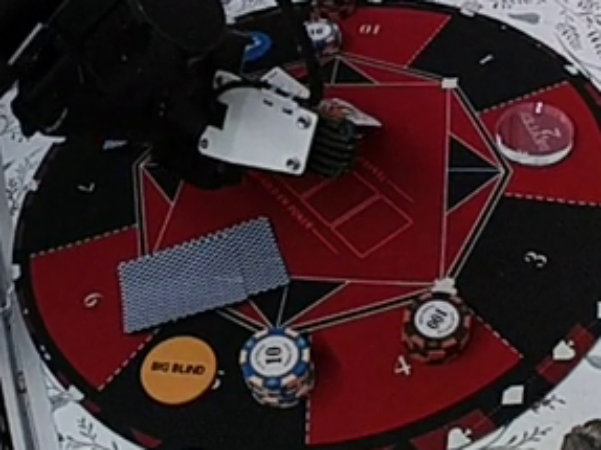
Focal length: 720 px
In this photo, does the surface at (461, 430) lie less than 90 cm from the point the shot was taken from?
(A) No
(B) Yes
(B)
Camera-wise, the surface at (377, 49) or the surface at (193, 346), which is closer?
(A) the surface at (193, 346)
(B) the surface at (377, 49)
(A)
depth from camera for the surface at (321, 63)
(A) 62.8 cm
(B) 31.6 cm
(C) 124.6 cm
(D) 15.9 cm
(A)
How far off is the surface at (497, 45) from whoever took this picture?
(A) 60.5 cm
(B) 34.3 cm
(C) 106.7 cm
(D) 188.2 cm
(A)
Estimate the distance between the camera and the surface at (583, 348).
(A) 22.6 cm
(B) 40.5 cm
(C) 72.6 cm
(B)
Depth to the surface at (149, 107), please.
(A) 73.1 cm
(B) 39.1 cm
(B)
